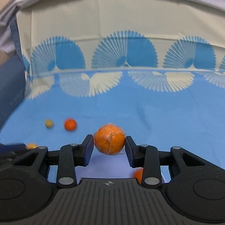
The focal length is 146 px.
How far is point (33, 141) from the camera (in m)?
0.38
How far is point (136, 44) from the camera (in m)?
0.55
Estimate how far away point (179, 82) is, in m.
0.51
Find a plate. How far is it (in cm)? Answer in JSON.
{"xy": [107, 165], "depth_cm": 29.7}
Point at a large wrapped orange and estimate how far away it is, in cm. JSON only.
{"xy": [109, 141], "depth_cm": 13.9}
